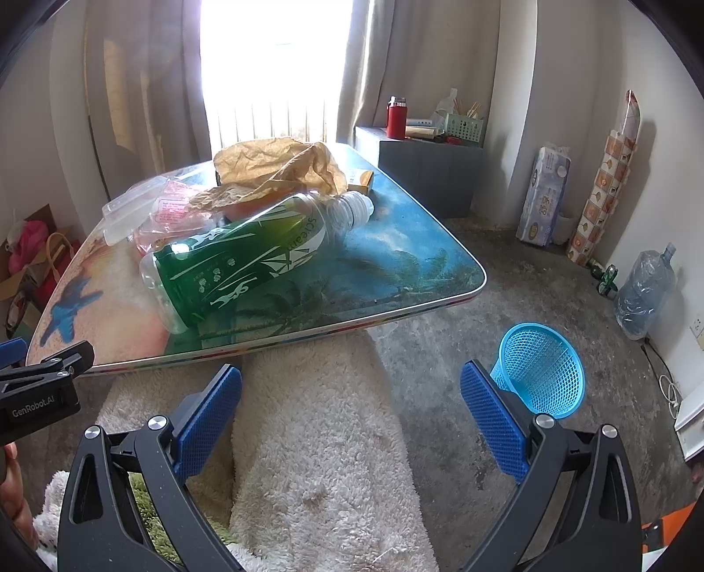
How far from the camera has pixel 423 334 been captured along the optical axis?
811 millimetres

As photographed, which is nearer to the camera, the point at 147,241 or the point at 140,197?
the point at 147,241

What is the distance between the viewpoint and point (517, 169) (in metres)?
1.066

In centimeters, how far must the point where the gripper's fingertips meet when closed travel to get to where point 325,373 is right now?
7.1

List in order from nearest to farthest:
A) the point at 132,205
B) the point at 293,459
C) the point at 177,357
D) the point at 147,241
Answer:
the point at 293,459, the point at 177,357, the point at 147,241, the point at 132,205

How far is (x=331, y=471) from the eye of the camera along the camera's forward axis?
144 millimetres

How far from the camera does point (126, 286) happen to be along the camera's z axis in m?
0.236

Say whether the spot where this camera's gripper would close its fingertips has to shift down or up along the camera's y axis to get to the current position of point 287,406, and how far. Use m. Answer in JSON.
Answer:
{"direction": "down", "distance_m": 0.043}

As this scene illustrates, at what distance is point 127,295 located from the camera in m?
0.225

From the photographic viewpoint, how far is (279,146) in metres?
0.275

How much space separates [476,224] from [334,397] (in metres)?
1.402

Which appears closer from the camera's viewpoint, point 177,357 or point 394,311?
point 177,357

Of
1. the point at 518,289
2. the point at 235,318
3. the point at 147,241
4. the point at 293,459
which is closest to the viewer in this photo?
the point at 293,459

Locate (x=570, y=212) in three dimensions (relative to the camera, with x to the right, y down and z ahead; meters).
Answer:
(1.278, -0.458, 1.123)

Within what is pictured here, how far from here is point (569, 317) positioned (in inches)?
33.72

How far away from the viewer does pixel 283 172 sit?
0.751ft

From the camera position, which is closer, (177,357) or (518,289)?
(177,357)

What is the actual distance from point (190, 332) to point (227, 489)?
12.8 cm

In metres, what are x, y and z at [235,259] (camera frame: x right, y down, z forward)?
(-0.081, -0.023, 0.182)

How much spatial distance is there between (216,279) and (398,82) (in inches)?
54.12

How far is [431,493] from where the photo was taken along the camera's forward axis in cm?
47.6

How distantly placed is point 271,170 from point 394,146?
903 millimetres

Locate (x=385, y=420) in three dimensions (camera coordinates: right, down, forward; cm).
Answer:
(2.7, 9.3, 17.8)

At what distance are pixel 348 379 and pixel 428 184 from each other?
1177 millimetres

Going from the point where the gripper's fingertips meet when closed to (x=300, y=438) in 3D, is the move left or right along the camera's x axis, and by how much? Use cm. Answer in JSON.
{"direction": "left", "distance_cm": 3.2}

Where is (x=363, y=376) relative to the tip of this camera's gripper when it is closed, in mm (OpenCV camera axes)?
(11, 28, 72)

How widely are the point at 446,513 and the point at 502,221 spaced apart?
1.368 m
